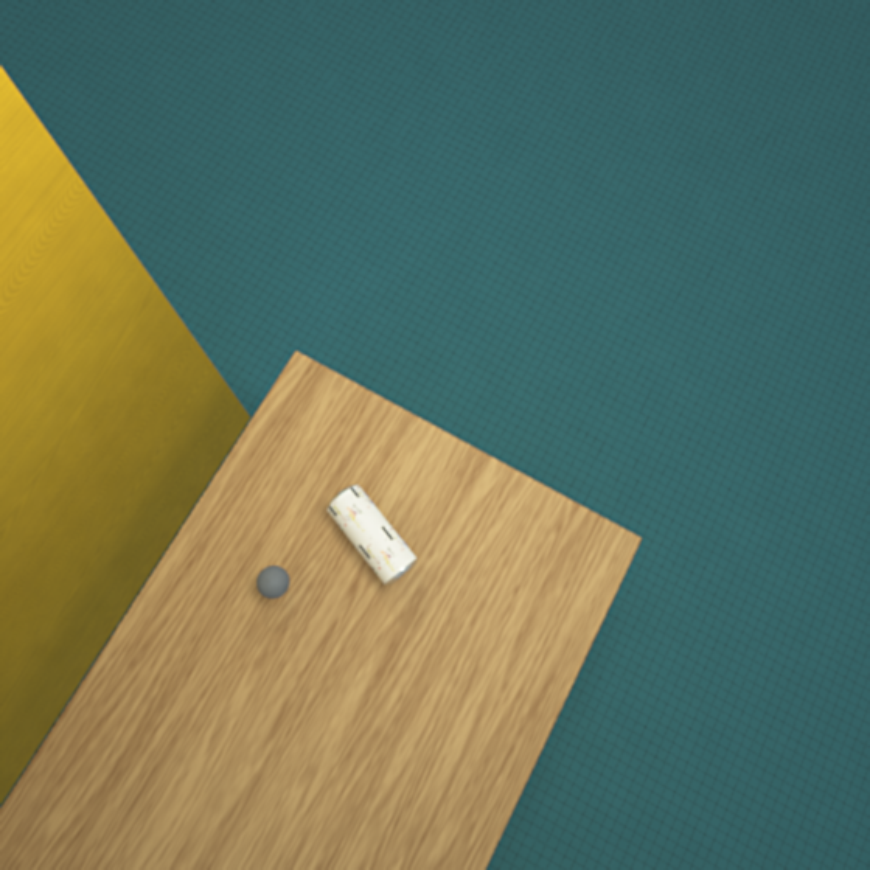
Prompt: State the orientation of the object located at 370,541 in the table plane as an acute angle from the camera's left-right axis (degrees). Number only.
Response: 51

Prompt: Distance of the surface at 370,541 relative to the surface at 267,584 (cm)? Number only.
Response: 14

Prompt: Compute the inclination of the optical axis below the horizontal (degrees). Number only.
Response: 75

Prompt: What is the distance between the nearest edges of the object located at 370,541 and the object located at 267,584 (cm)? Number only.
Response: 9

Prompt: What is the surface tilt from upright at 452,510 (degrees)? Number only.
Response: 90

